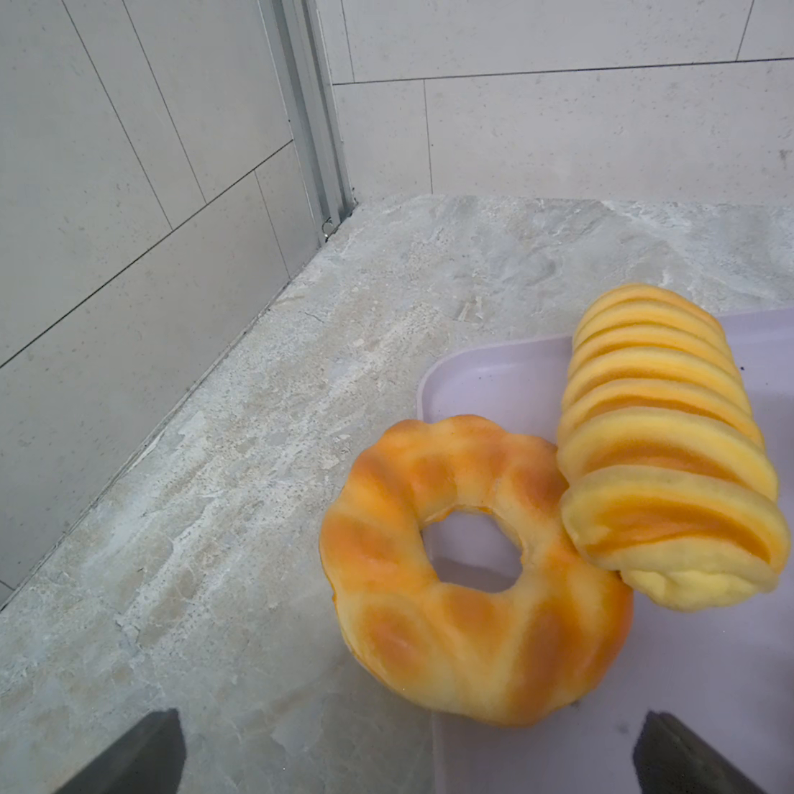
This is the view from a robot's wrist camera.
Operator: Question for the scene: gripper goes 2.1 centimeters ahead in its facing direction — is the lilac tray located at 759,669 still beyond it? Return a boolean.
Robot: True
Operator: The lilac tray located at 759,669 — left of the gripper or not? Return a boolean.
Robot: False
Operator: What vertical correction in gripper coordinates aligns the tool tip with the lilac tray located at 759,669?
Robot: 3.6 centimeters down
